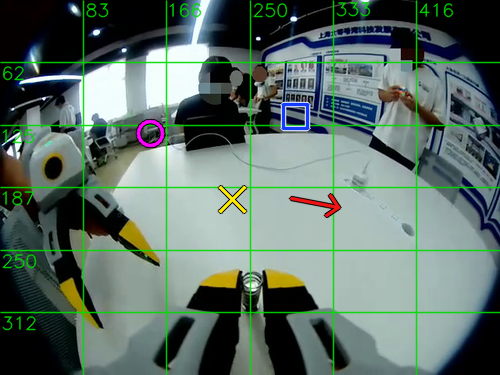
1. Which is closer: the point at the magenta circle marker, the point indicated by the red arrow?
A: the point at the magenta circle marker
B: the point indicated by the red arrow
B: the point indicated by the red arrow
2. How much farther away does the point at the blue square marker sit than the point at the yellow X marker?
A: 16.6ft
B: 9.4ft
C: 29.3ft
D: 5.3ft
B: 9.4ft
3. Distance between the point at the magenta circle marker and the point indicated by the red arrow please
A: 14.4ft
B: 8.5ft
A: 14.4ft
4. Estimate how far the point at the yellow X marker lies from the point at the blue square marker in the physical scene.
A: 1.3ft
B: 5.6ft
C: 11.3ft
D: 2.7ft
C: 11.3ft
